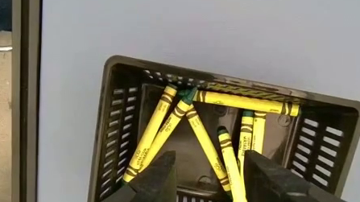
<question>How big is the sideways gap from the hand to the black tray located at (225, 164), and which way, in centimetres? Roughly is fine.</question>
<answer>Something like 2 centimetres to the right.</answer>
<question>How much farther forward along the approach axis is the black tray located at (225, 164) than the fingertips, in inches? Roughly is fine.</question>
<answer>The black tray located at (225, 164): 3 inches.</answer>
